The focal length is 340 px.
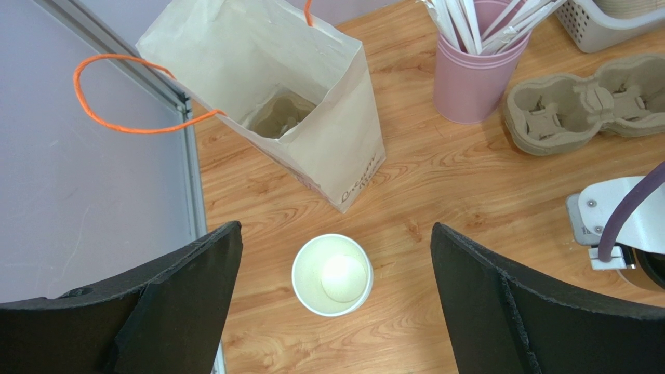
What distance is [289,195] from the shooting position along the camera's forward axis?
55.5 centimetres

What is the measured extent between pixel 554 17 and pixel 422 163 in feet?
1.091

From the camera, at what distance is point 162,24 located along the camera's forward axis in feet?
1.146

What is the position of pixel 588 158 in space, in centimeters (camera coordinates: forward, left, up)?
(47.5, -35.8, 4.6)

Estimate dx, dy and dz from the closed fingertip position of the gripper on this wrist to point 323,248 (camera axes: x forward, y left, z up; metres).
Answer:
(0.260, 0.016, -0.052)

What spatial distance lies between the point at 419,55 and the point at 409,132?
0.485 ft

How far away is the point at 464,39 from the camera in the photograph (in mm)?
441

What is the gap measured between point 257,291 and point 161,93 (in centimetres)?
43.2

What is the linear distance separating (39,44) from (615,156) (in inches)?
31.10

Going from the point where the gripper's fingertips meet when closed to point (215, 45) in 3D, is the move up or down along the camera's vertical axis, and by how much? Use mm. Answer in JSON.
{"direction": "up", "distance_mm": 197}

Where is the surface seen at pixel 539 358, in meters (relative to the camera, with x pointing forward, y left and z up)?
(0.069, -0.042, -0.035)

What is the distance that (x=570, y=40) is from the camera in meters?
0.533

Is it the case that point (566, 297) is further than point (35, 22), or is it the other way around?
point (35, 22)

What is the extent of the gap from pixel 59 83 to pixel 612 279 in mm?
764

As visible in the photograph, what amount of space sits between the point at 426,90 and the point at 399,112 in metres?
0.058

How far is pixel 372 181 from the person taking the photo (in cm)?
53.3

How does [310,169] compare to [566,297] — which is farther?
[310,169]

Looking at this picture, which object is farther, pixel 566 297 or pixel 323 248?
pixel 323 248

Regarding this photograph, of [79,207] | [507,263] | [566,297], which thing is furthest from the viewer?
[79,207]

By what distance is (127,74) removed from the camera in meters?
0.585

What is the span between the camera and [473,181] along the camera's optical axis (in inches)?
19.68

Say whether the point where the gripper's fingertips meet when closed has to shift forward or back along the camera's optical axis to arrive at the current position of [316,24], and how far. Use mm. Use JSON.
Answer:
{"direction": "forward", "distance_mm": 162}

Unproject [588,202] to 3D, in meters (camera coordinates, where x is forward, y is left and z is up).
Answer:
(0.257, -0.193, -0.010)

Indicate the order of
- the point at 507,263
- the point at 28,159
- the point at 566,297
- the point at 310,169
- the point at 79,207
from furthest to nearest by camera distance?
the point at 79,207 > the point at 28,159 > the point at 310,169 > the point at 507,263 > the point at 566,297

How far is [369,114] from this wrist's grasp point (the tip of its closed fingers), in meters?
0.258

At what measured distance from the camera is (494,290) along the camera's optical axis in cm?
8.8

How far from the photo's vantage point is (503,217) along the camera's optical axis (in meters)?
0.476
